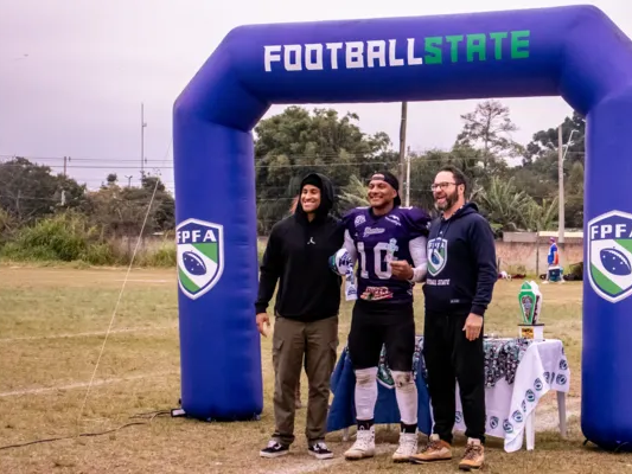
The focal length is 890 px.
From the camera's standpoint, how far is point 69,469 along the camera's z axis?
512 centimetres

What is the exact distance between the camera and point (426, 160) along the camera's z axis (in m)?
35.6

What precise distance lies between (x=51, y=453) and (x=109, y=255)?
26.7m

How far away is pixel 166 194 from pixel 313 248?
35.2 meters

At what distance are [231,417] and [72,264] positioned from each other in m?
25.3

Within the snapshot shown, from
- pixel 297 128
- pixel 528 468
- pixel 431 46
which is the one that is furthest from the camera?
pixel 297 128

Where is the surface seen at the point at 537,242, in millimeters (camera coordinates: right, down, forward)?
(7124, 171, 28485)

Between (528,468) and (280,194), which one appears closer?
(528,468)

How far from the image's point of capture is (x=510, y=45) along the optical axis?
570cm

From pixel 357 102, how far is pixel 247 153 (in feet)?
3.03

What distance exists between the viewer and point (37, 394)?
7663mm

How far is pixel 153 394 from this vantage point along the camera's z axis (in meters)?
7.73

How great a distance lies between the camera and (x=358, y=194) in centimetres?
2789

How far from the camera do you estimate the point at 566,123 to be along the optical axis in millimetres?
45859

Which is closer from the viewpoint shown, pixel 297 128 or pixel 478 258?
pixel 478 258

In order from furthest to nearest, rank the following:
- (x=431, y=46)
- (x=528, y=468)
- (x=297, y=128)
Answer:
(x=297, y=128) → (x=431, y=46) → (x=528, y=468)

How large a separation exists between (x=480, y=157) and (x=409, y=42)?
29862 millimetres

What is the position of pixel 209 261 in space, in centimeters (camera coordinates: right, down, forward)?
(-77, 17, 647)

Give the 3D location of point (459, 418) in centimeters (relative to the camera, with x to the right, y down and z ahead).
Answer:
(93, 118, 576)

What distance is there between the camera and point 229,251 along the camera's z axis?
6.47 metres

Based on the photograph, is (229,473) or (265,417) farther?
(265,417)

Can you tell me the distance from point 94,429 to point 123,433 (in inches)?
10.6

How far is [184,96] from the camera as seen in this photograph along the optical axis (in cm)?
655
